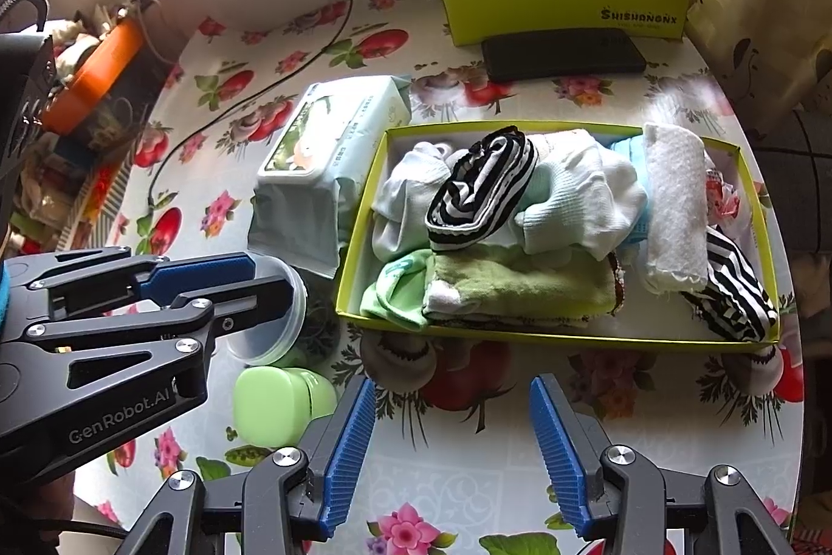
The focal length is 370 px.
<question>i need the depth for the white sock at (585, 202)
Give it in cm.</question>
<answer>around 18.1 cm</answer>
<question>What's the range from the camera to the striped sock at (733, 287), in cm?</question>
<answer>around 17.0 cm</answer>
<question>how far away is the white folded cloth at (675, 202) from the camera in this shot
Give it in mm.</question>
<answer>around 184 mm</answer>
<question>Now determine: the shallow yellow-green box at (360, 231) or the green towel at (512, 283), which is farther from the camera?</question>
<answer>the shallow yellow-green box</answer>
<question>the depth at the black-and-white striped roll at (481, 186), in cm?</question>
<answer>around 19.2 cm</answer>
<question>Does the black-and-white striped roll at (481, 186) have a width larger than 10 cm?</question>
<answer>no</answer>
